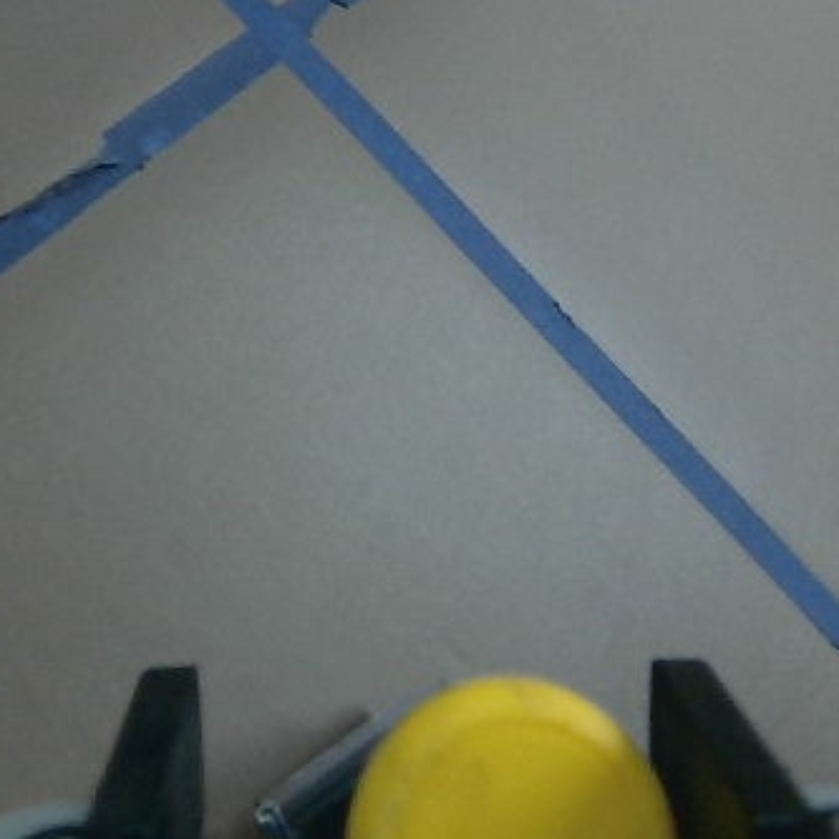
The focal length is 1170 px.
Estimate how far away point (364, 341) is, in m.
0.24
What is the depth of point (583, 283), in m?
0.27
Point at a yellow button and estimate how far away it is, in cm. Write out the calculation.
Position in the image: (507, 797)
Opposite edges: (359, 791), (661, 791)
Apparent size = 661 - 359 = 302 px
True size: about 3.4 cm
Depth = focal length * true size / apparent size = 1170 * 3.4 / 302 = 13.2 cm
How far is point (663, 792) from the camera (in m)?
0.14
